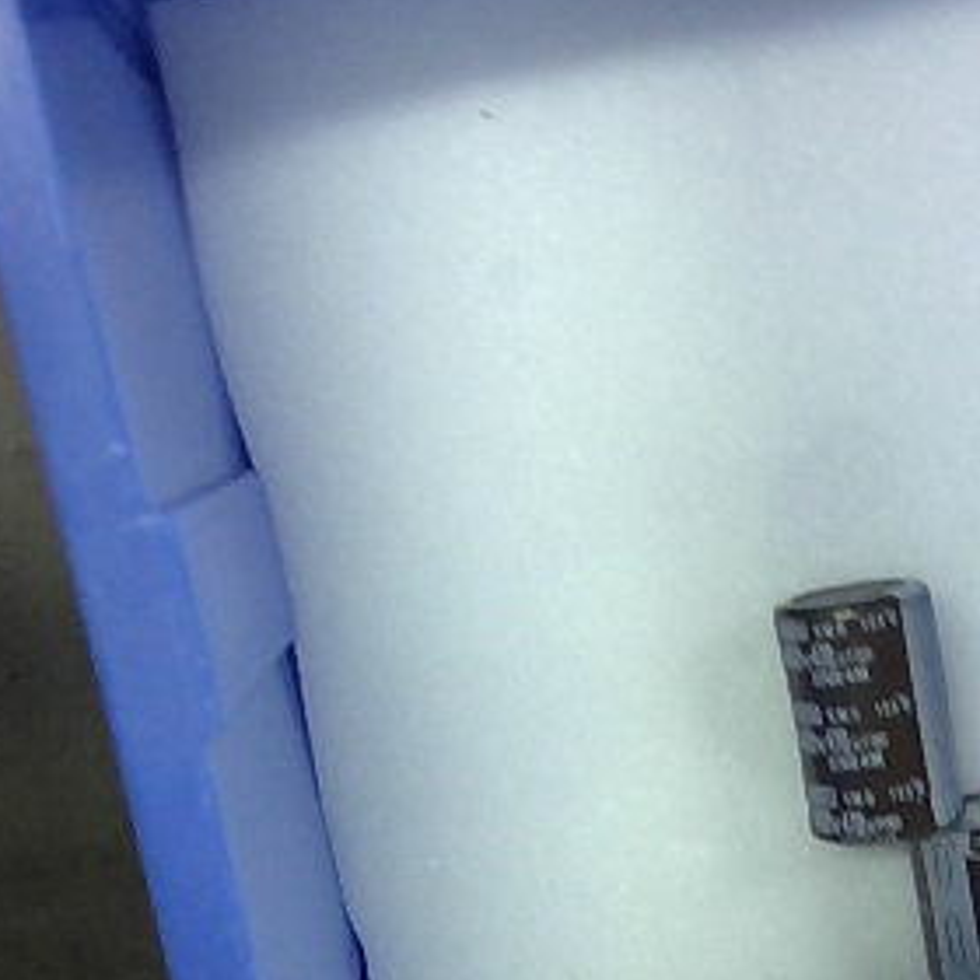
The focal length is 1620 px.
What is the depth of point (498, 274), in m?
0.314
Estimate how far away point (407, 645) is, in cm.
32.3
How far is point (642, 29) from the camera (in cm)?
30.5
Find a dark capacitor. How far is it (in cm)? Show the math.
Position in the image: (859, 642)
Endpoints: (849, 585), (893, 840)
Size in pixels = sqrt((893 - 849)^2 + (840 - 585)^2) = 259 px
Physical size: about 5.0 cm
Depth = focal length * physical size / size in pixels = 1620 * 5.0 / 259 = 31.3 cm
